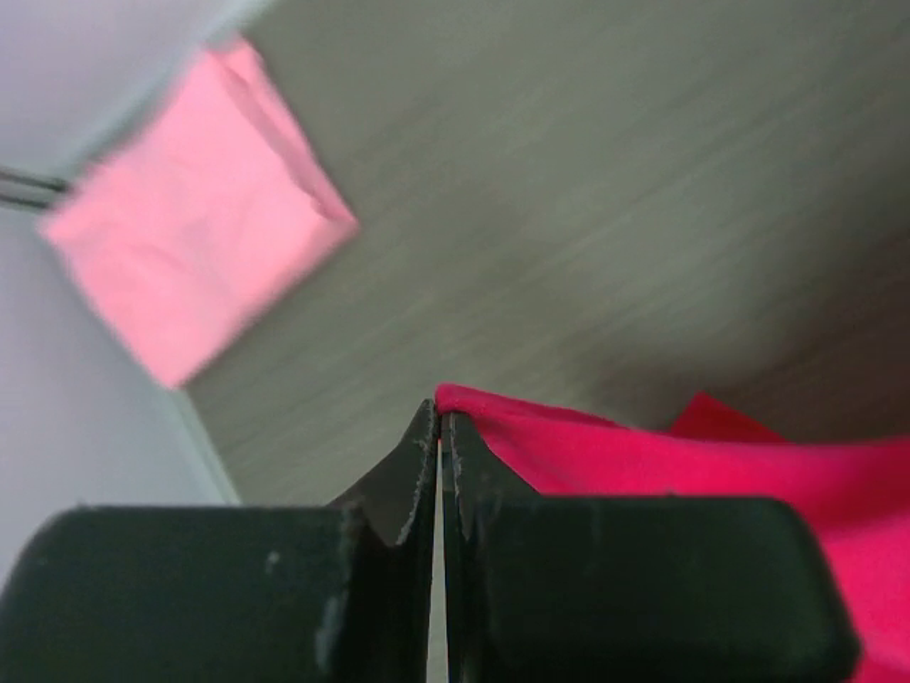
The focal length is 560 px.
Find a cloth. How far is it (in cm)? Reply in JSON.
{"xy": [185, 234], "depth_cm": 48.6}
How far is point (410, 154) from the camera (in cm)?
45.3
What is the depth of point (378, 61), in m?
0.455
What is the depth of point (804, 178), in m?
0.377
